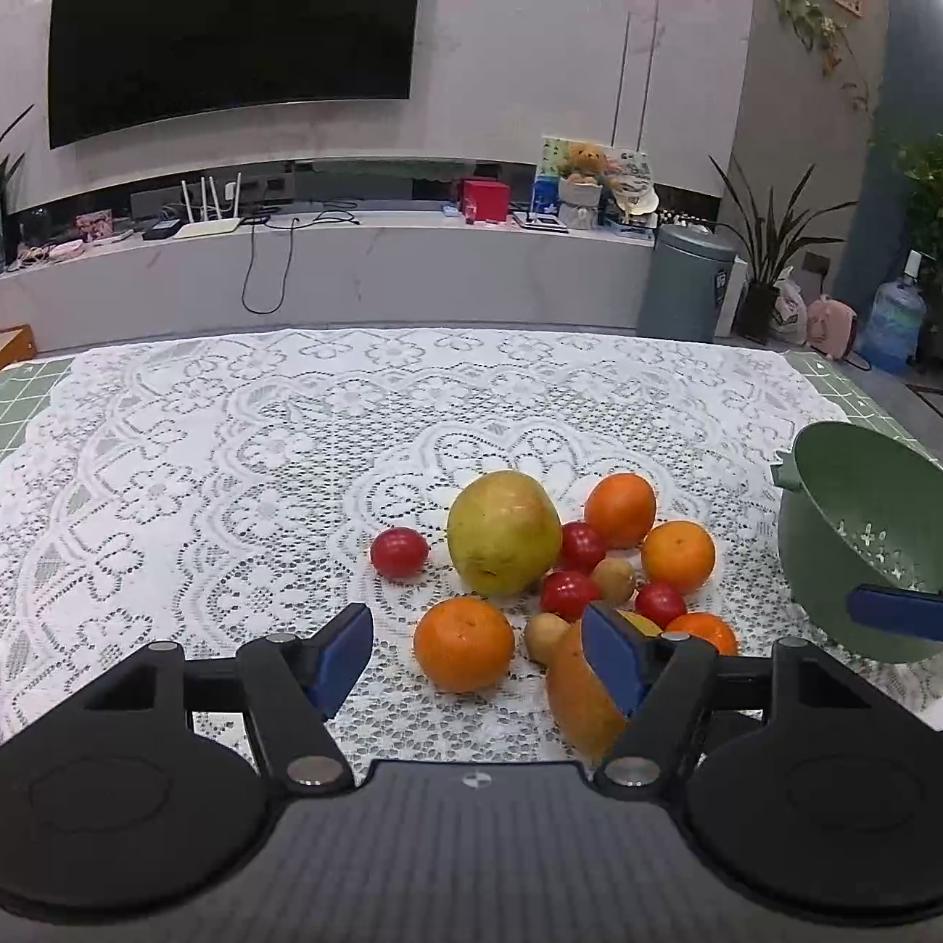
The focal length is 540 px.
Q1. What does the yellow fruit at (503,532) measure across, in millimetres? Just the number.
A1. 60

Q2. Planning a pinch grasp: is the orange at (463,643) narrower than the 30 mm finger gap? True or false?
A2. False.

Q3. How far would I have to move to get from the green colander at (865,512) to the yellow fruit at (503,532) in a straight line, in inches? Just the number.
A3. 12.6

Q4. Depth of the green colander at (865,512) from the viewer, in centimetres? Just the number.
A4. 36.1

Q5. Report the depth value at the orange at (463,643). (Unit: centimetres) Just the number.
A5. 23.5

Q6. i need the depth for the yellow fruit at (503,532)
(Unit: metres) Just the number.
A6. 0.268

